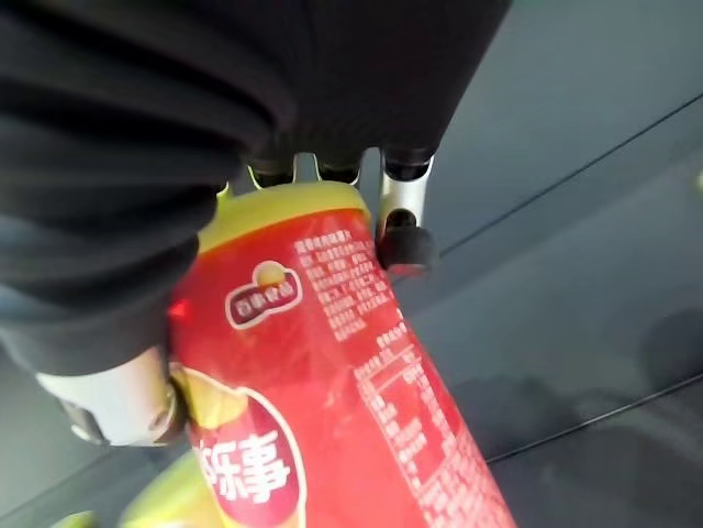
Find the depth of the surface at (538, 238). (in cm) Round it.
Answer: 29 cm
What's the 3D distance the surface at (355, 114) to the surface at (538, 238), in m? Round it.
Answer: 0.28 m
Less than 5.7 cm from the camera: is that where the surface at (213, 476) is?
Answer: no
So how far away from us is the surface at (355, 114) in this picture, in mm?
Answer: 77 mm
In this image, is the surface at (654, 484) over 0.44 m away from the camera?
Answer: no
